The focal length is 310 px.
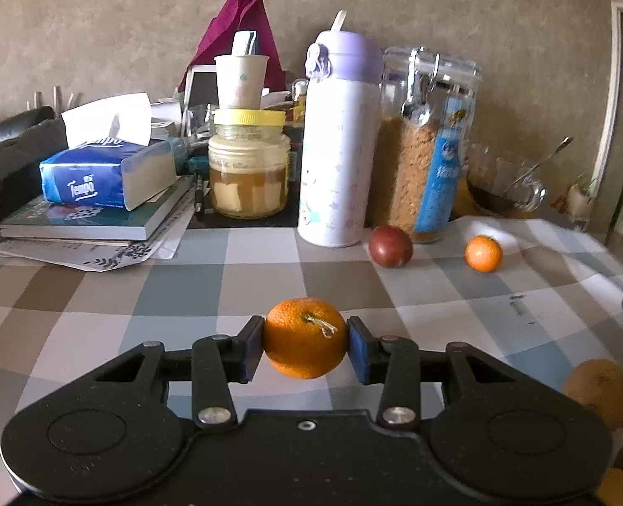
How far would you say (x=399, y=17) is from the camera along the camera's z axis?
1.074 metres

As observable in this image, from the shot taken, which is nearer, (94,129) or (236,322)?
(236,322)

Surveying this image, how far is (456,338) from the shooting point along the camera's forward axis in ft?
0.653

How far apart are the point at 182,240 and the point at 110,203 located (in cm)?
9.7

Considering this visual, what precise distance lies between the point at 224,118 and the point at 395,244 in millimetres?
203

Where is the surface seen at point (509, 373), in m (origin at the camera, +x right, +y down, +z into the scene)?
(0.056, 0.034, 0.071)

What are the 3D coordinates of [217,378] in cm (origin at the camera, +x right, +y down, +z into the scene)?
(-2.5, 3.3, 7.5)

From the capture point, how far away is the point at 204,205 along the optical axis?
0.346m

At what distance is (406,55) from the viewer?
227 millimetres

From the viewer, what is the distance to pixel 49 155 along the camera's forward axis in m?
0.478

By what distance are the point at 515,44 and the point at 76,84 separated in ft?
7.387

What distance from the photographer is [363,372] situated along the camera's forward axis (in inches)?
4.14

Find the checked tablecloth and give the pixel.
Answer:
[264,279]

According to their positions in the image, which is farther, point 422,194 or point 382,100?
point 422,194

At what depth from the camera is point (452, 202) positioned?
11.76 inches

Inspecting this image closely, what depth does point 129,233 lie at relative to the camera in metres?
0.264

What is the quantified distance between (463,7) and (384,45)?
1.672 feet

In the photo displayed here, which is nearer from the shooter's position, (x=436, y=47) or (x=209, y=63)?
(x=209, y=63)
